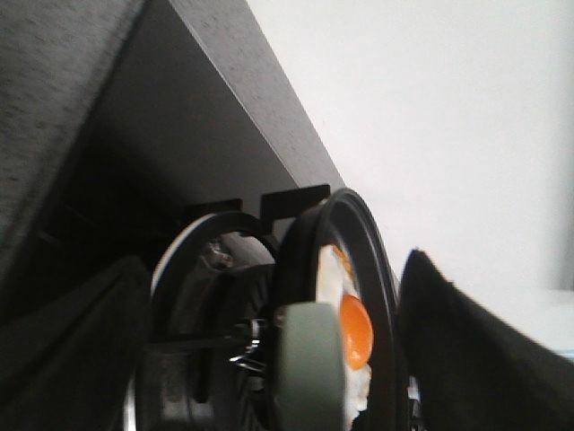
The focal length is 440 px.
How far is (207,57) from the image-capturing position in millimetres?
308

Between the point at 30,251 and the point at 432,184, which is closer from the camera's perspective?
the point at 30,251

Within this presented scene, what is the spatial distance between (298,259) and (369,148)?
0.341 metres

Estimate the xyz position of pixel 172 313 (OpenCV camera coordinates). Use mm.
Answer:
(-54, 55, 207)

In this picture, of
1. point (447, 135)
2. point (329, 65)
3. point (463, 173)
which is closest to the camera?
point (329, 65)

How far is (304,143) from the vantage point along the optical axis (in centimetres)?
45.5

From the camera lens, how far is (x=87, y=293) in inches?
3.38

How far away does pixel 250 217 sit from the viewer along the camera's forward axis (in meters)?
0.290

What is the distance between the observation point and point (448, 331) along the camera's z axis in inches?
3.46

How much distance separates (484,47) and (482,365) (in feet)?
1.184

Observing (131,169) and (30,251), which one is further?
(131,169)

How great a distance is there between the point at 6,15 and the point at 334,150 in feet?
1.262

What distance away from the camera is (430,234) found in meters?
0.664

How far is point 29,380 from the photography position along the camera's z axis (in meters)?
0.065

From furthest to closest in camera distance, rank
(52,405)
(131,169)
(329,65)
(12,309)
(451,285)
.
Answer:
1. (329,65)
2. (131,169)
3. (12,309)
4. (451,285)
5. (52,405)

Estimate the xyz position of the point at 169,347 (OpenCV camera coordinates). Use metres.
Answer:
(-0.045, 0.058, 0.170)

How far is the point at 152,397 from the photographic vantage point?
190mm

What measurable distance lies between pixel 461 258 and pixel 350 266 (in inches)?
19.56

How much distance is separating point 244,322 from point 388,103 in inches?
12.88

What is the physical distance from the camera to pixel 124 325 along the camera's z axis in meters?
0.095

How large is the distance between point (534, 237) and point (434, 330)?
0.635 meters

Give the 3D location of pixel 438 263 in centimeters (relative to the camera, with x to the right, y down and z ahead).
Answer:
(25.4, 11.5, 74.4)

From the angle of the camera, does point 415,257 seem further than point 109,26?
No
